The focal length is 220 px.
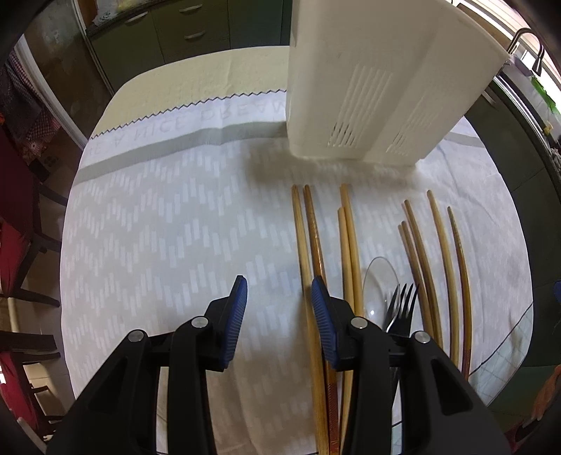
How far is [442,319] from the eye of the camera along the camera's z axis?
5.23 inches

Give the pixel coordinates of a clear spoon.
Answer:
(380,284)

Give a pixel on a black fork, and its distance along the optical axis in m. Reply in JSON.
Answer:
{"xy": [401, 311], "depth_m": 0.133}

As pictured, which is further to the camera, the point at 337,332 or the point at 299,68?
the point at 299,68

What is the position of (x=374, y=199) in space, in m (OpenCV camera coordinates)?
(0.079, -0.026, 0.167)

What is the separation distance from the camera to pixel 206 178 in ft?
0.539

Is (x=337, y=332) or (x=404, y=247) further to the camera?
(x=404, y=247)

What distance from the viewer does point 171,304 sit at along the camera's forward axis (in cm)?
12.8

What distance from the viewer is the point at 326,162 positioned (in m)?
0.176

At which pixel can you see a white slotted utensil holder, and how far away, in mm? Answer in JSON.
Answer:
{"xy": [368, 87], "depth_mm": 103}

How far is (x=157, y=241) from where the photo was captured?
143mm

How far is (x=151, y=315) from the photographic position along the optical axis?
123 millimetres

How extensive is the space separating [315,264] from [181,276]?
0.093 m

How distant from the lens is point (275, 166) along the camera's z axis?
172mm

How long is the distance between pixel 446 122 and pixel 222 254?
202 mm

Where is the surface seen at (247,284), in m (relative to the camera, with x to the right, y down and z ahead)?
(-0.020, 0.036, 0.137)

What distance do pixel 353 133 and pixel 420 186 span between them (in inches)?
3.74

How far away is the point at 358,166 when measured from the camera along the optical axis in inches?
6.98

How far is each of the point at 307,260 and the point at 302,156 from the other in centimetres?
8.8

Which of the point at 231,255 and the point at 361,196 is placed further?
the point at 361,196
